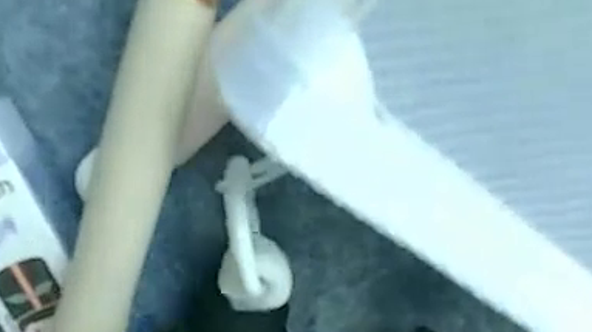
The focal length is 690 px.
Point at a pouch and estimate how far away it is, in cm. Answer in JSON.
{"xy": [530, 79], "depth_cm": 11.0}
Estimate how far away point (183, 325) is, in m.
0.122
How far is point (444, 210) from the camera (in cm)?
8.3
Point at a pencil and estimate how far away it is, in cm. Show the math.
Position in the image: (139, 110)
Endpoints: (108, 110), (178, 129)
Apparent size = sqrt((178 - 108)^2 + (129 - 110)^2) = 73 px
Real size ≈ 1.1 cm
Distance = focal length * real size / apparent size = 690 * 1.1 / 73 = 10.4 cm
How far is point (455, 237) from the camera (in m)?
0.084
